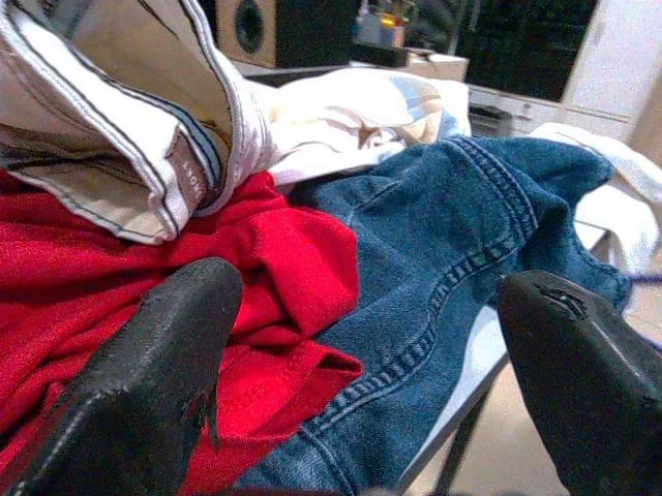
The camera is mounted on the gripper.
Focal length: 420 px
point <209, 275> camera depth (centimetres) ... 9
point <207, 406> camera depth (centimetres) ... 8
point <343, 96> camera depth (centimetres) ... 22
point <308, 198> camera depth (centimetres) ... 22
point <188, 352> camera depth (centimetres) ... 7
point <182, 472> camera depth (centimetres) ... 7
